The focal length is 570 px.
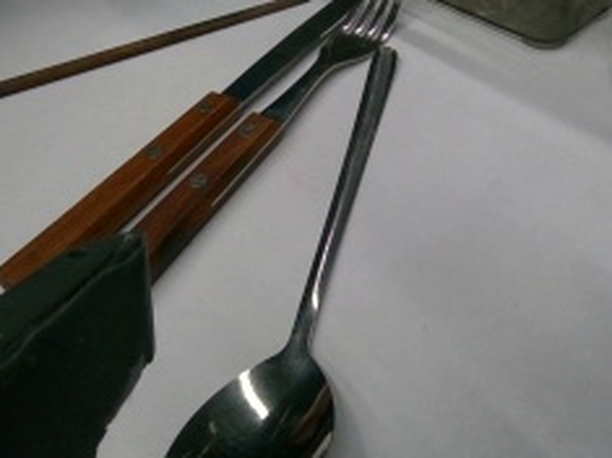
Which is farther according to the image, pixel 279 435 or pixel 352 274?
pixel 352 274

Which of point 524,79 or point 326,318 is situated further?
point 524,79

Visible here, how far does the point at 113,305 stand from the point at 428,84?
0.17 metres

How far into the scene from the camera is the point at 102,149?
0.22 meters

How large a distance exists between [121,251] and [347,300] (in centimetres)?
8.8

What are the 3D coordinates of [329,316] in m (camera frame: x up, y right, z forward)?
(-0.024, 0.007, 0.157)

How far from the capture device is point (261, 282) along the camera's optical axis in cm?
16.9

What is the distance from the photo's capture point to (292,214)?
18.3 centimetres

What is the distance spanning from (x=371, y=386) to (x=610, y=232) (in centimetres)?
8.1

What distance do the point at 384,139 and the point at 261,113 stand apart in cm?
4.6

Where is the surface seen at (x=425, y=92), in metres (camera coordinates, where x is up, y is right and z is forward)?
(0.052, 0.045, 0.208)

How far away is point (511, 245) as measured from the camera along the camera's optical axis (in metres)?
0.16

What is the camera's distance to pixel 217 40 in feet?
0.85

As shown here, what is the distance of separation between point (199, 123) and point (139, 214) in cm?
4.0

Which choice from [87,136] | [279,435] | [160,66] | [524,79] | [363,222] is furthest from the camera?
[160,66]

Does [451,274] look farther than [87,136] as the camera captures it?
No

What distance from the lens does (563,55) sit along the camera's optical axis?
0.677 feet

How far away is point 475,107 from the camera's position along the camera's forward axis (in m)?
0.20

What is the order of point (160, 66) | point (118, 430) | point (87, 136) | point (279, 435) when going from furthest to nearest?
point (160, 66) > point (87, 136) > point (118, 430) > point (279, 435)

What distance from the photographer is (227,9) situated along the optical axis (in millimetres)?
275

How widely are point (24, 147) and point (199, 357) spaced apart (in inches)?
5.11

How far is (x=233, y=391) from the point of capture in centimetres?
13.6

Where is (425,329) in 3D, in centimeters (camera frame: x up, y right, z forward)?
(-2.6, 3.2, 14.8)
